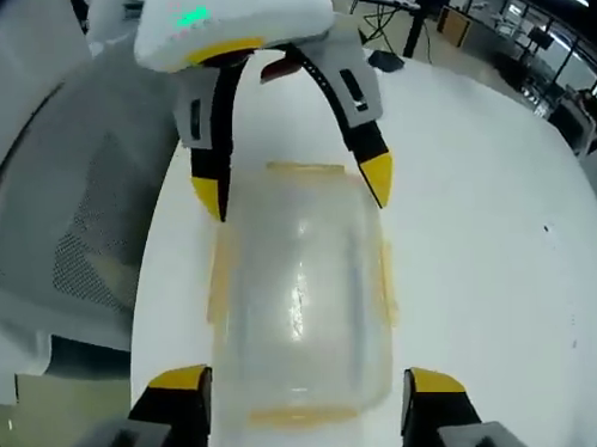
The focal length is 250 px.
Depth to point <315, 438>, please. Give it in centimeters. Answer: Its depth is about 15.5 cm.
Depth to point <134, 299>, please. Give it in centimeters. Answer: Maybe 22.6 cm.
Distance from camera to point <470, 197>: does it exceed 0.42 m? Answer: no
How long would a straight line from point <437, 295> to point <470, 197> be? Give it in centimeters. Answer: They're about 16.0 cm apart.
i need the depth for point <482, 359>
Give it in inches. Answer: 7.3 in.
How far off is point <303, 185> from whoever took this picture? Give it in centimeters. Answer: Roughly 27.4 cm.
